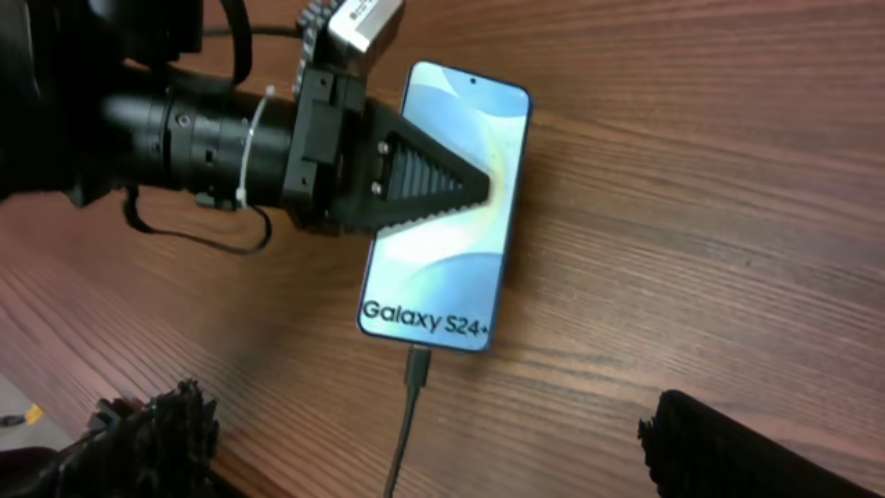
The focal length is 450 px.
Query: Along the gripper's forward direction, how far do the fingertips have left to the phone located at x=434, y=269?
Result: 5.8 inches.
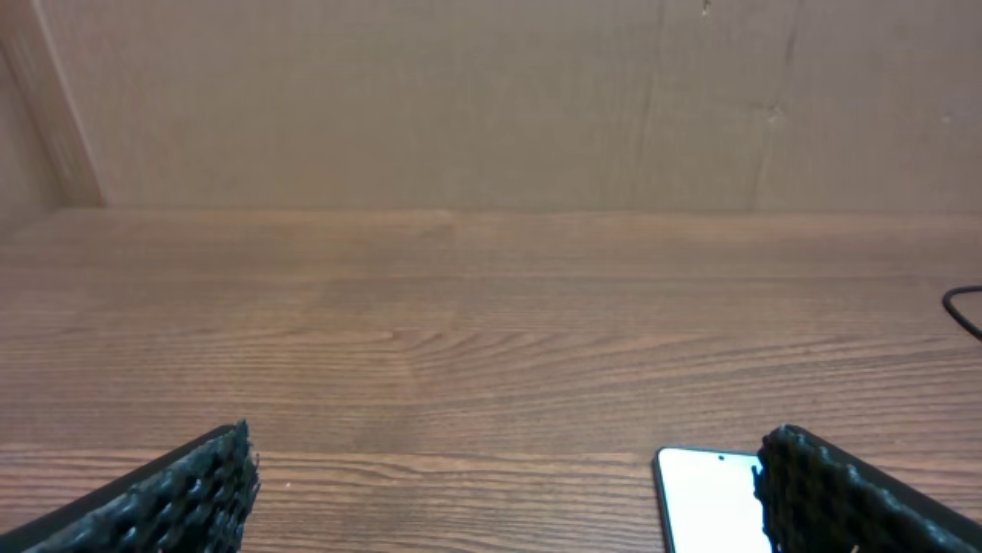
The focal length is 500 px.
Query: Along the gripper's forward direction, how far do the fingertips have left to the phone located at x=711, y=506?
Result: 4.4 inches.
